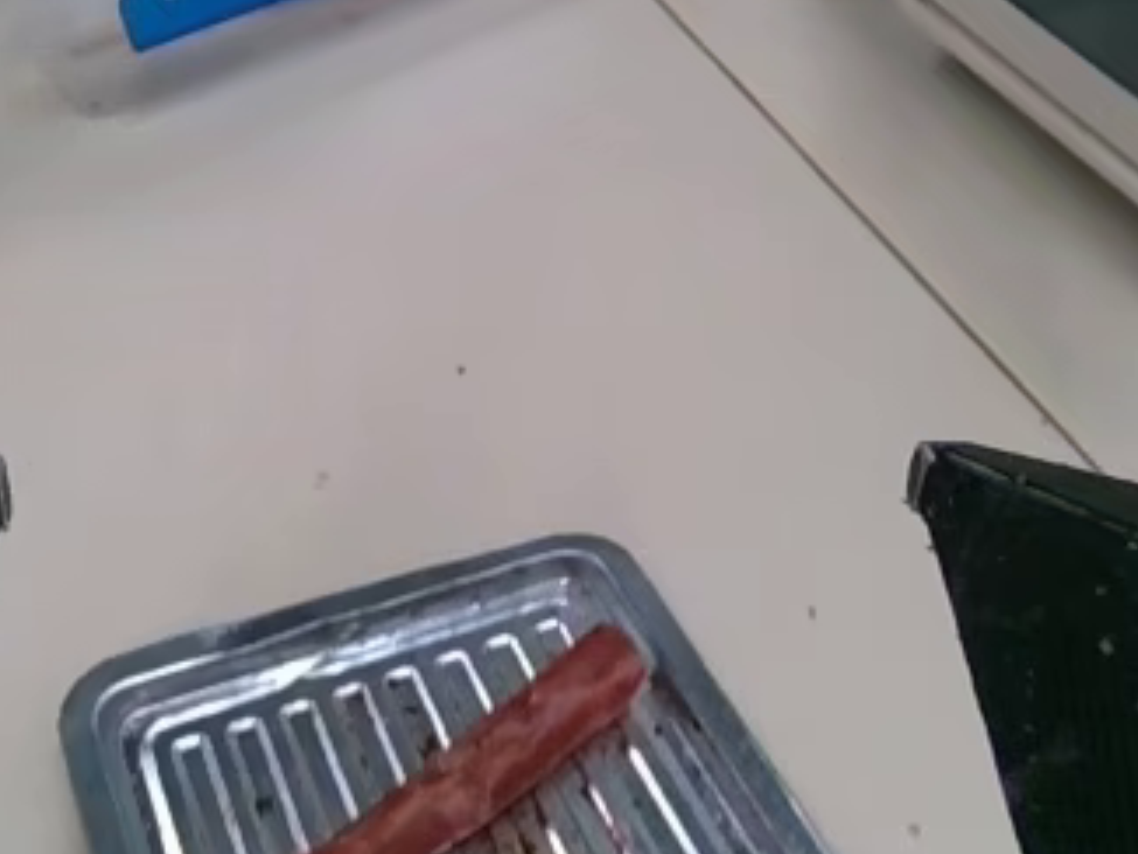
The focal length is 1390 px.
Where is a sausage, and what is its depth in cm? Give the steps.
Pixel: (498, 764)
Edges: (439, 749), (493, 818)
Span in pixels = sqrt((493 - 439)^2 + (818 - 749)^2) = 88 px
True span: about 1.7 cm
Distance from the camera = focal length * true span / span in pixels = 1390 * 1.7 / 88 = 26.9 cm
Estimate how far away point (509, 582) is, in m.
0.320
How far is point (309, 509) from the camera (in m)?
0.343
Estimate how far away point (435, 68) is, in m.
0.492
